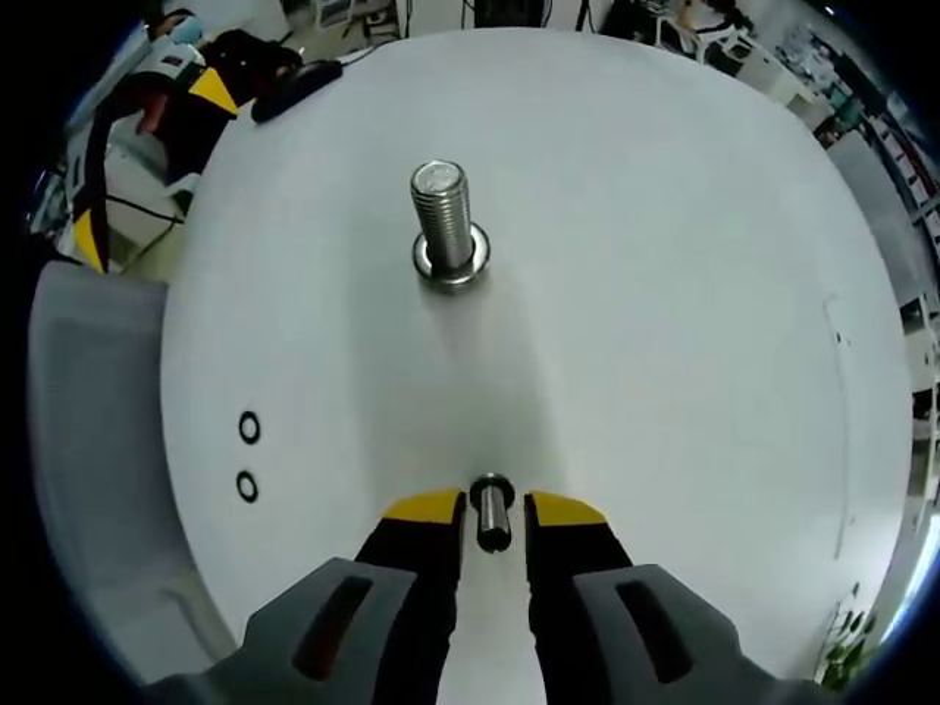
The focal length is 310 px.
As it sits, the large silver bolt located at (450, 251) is 6.7 centimeters tall.
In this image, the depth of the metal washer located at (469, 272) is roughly 13.5 centimeters.
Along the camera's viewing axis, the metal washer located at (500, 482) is 13.1 centimeters out.
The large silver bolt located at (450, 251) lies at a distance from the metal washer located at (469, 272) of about 1.7 centimeters.
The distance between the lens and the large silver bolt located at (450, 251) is 12.1 centimeters.
